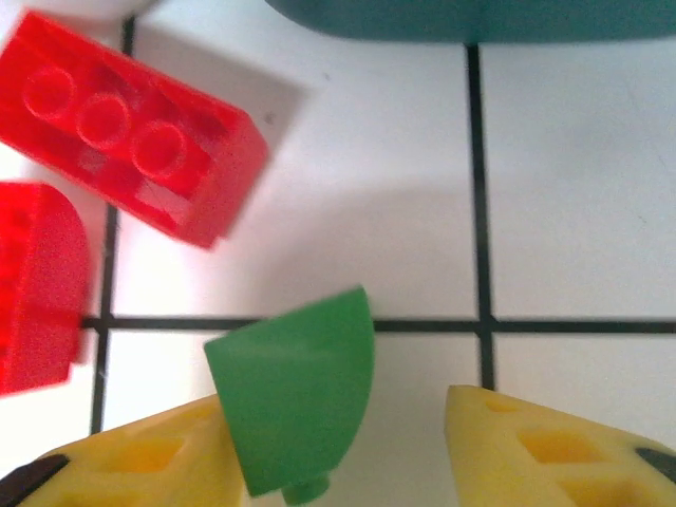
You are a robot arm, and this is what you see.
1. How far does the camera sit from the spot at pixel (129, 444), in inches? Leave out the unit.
2.7
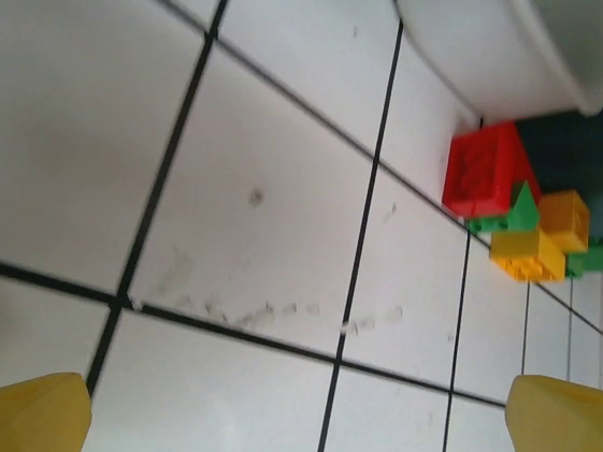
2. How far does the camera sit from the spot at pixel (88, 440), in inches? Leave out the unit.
4.5
